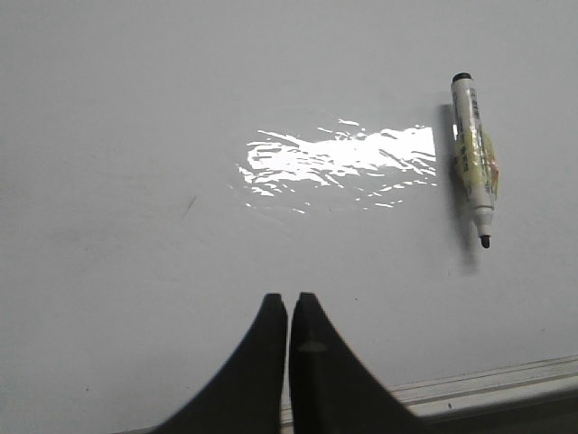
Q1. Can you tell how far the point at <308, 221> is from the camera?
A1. 29.0 cm

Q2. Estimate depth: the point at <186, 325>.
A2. 25.6 cm

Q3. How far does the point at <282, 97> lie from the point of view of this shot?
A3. 32.9 cm

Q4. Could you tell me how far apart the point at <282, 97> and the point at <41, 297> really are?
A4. 20.3 cm

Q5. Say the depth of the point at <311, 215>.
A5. 29.2 cm

